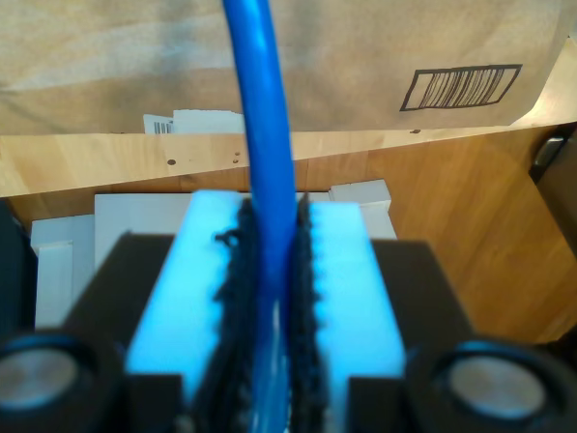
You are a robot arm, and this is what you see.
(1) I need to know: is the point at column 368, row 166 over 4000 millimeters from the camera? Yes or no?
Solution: No.
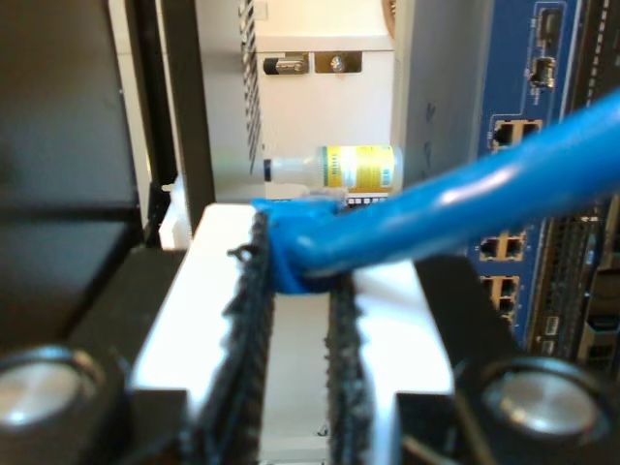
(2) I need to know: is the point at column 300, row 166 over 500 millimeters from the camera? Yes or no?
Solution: Yes.
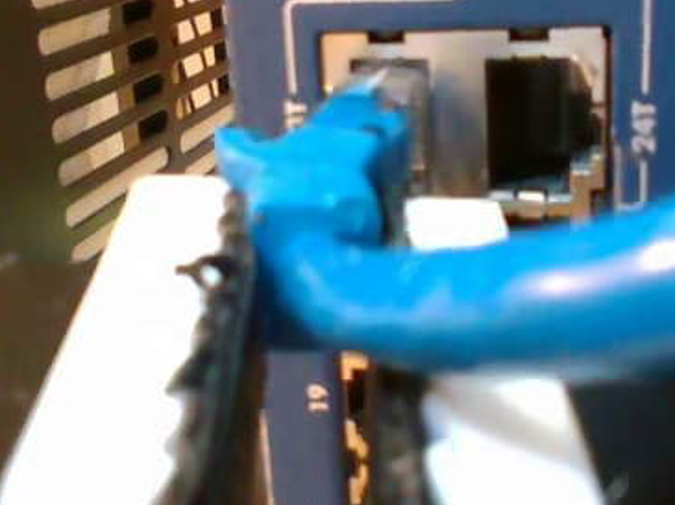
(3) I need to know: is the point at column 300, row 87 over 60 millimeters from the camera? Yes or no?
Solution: Yes.
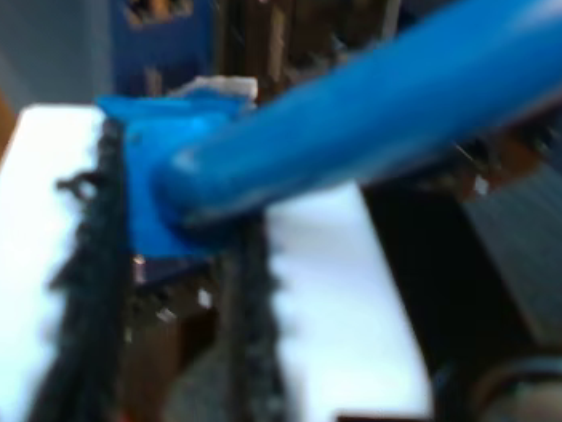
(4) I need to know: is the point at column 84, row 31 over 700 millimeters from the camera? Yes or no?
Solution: No.
